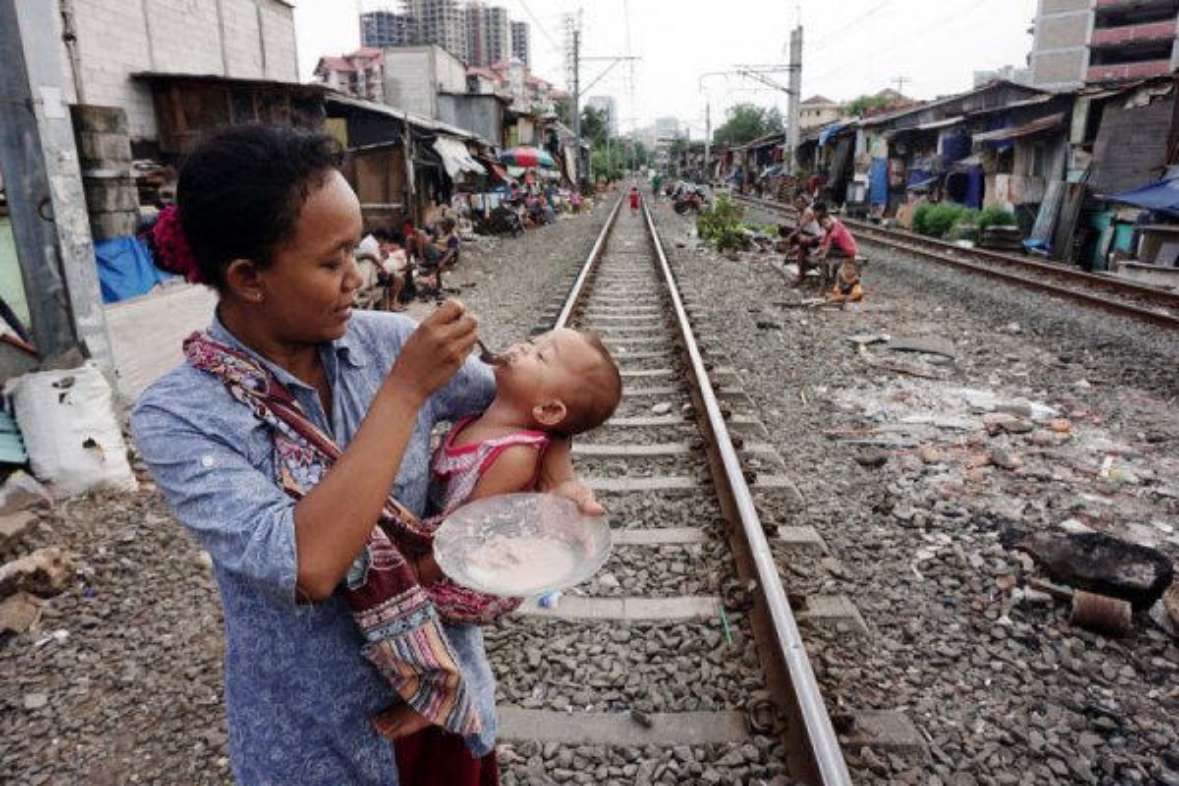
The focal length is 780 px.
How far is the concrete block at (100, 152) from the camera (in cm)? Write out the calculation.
Endpoints: (78, 148), (131, 149)
Real span ≈ 37.2 cm
Span in pixels = √((131 - 78)² + (149 - 148)²) = 53 px
Depth = focal length · real span / span in pixels = 780 · 37.2 / 53 = 547.5 cm
